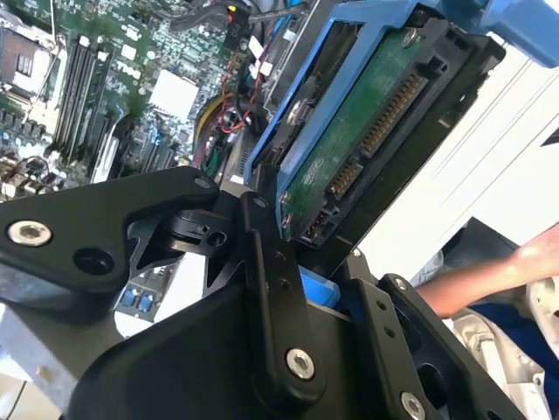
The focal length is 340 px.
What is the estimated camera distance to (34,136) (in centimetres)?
42.1

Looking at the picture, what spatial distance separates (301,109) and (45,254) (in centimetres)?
11.2

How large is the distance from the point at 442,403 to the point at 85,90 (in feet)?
1.47

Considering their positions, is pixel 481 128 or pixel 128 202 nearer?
pixel 128 202

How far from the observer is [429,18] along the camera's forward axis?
0.291ft

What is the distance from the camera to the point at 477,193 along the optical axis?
1.685 feet

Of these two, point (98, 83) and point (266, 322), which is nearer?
point (266, 322)

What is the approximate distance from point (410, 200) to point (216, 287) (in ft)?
1.52

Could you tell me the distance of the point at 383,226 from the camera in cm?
53.4

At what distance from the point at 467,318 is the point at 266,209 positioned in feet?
3.02

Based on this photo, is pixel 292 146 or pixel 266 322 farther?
pixel 292 146

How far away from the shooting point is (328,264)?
111 mm

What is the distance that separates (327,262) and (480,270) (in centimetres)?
79.7

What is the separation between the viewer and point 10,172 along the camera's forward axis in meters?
0.44

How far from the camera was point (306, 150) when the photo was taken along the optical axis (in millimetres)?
123

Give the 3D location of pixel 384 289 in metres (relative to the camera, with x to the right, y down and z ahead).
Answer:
(0.035, 0.025, 0.115)

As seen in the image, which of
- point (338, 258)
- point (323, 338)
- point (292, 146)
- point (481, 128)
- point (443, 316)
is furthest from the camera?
point (443, 316)

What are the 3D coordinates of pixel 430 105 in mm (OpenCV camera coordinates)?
(38, -27, 87)

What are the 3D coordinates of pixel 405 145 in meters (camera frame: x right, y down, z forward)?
(0.034, -0.018, 0.092)

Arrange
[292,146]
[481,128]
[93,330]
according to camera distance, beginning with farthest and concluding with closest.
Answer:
[481,128] > [292,146] > [93,330]

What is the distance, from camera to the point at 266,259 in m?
0.09

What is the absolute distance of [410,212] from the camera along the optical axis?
0.52m

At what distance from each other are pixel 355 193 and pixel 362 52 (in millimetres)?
46
